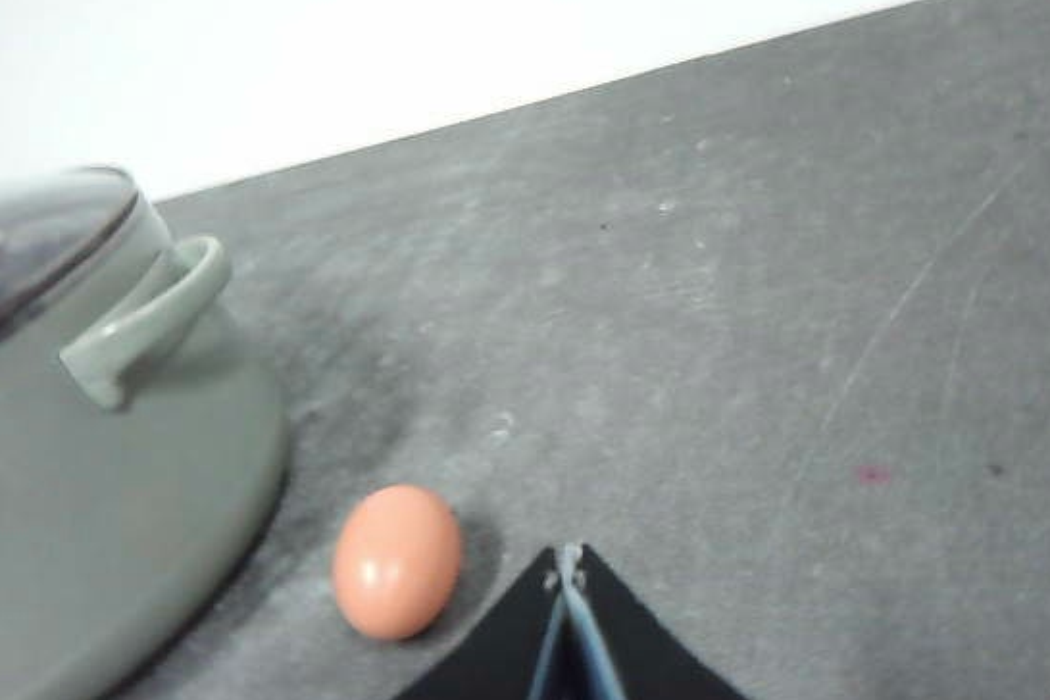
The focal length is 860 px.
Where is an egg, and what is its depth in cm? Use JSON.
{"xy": [395, 560], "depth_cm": 28.5}
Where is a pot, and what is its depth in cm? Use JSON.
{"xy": [72, 520], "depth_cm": 27.9}
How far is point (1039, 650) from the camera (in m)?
0.226
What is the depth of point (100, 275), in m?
0.294
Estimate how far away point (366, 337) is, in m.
0.499
